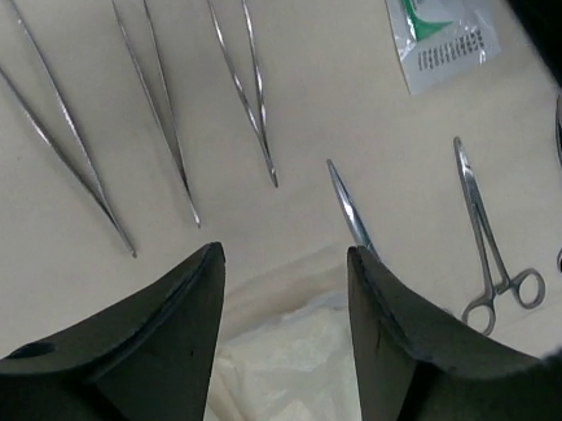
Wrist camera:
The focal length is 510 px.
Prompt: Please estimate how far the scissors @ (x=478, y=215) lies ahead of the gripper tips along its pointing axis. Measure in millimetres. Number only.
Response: 115

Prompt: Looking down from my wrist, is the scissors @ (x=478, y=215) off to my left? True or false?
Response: False

